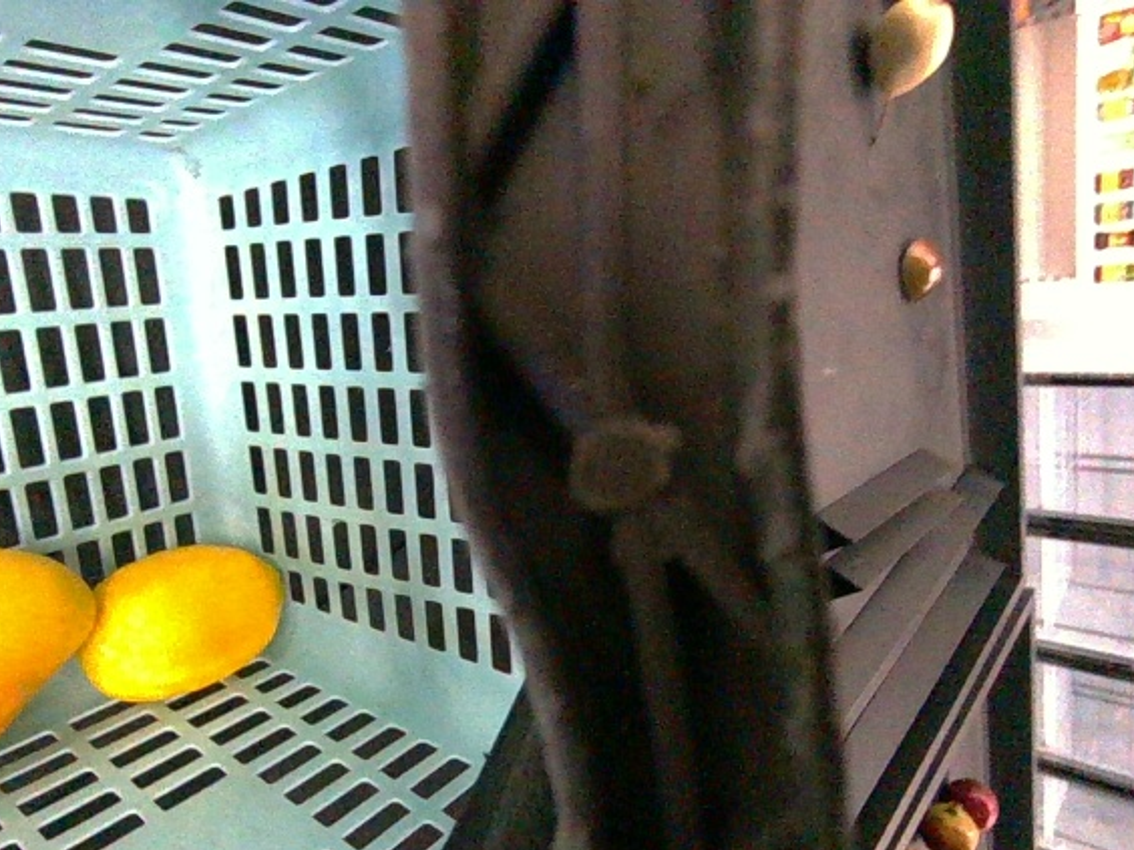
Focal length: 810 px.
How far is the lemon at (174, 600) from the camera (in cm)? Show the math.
Actual size ~ 5.2 cm
Edges: (158, 553), (203, 686)
Apparent size = sqrt((203 - 158)**2 + (686 - 553)**2) = 140 px
Distance from the camera = focal length * actual size / apparent size = 810 * 5.2 / 140 = 30.1 cm
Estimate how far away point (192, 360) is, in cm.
31.8
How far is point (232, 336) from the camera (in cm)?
31.5
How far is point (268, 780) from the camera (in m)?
0.264
